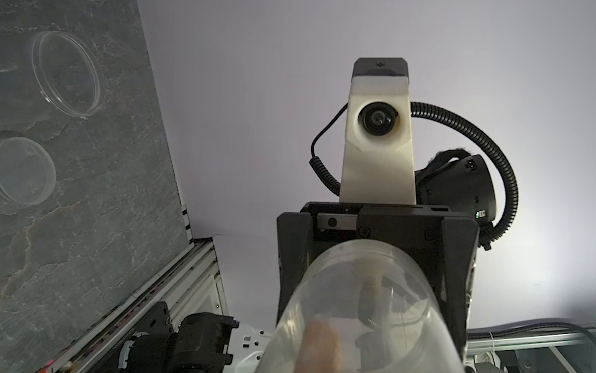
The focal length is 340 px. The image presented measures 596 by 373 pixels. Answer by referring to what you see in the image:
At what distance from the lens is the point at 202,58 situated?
0.687 meters

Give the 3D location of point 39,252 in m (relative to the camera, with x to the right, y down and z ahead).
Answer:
(-0.265, 0.067, 0.398)

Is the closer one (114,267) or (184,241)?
(114,267)

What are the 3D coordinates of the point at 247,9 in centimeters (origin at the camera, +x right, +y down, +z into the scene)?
(-8.3, -29.9, 66.0)

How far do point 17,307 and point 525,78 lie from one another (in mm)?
809

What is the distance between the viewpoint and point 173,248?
0.644 m

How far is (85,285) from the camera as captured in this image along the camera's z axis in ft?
1.471

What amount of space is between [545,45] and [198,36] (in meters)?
0.648

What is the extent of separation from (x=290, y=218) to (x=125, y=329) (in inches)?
17.62

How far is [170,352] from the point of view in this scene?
0.461 metres

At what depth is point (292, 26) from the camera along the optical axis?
0.656 m

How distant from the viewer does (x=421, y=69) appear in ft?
2.084

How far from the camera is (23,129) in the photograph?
1.315 ft

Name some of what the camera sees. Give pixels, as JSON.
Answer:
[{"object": "jar", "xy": [361, 330]}]

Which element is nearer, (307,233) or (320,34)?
(307,233)

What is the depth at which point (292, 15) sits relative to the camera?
65.2cm

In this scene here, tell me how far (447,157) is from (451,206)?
0.038 meters

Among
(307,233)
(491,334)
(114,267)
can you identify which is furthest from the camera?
(491,334)
